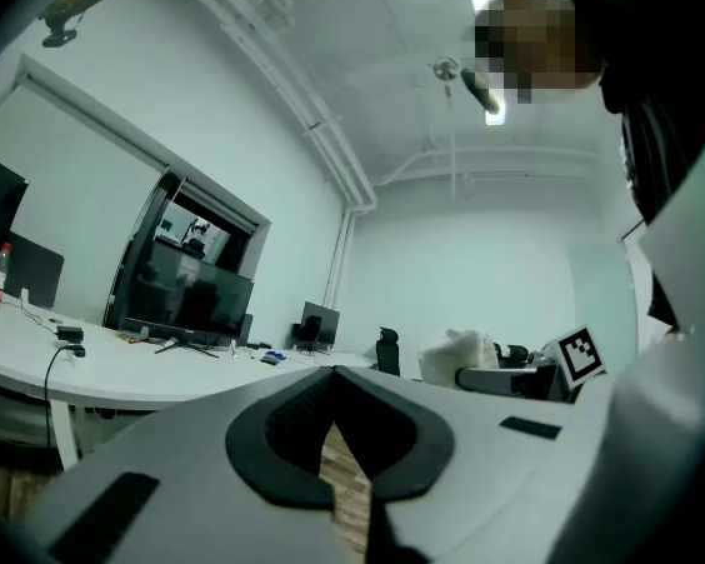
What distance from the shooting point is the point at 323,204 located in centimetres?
207.3

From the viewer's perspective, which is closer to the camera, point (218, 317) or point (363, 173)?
point (218, 317)

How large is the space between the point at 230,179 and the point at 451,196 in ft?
8.225

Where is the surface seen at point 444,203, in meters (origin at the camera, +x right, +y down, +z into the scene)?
(1.295, -1.084, 2.403)

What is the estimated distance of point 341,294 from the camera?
242.0 cm

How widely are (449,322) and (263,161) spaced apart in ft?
7.957

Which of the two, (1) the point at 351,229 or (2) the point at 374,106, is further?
(1) the point at 351,229

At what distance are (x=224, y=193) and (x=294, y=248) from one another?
2.558 feet

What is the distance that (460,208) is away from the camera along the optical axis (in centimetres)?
230.4

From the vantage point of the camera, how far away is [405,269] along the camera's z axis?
2348 millimetres

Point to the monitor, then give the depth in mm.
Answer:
[184, 295], 666 mm

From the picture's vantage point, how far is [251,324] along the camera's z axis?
128.4 cm

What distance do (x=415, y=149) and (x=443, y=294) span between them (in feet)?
6.412

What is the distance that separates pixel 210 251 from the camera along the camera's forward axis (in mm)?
1311

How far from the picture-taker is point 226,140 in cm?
94.4

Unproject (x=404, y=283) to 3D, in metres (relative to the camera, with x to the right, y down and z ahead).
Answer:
(0.642, 0.016, 2.307)

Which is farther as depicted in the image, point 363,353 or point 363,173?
point 363,353

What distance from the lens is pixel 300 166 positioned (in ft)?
5.504
